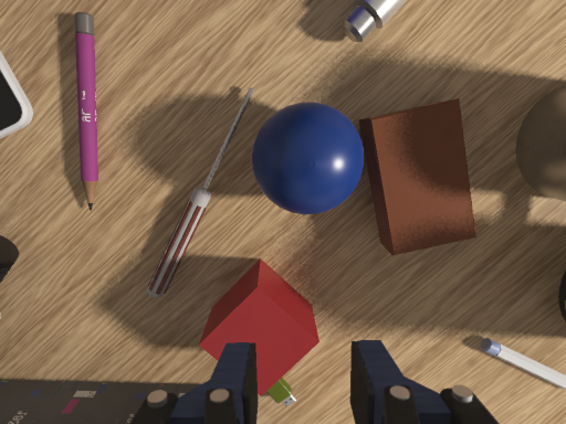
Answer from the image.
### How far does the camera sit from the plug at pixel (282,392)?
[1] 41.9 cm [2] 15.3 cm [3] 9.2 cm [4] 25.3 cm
[4]

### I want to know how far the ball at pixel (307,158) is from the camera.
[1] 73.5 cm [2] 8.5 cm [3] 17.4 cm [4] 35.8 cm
[3]

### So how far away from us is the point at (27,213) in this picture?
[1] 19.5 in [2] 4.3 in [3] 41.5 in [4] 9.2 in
[4]

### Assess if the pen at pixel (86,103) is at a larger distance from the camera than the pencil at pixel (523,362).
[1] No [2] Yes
[1]

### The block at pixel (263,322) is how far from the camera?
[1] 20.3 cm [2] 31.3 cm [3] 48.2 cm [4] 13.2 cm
[1]

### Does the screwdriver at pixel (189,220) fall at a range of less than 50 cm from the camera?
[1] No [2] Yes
[2]

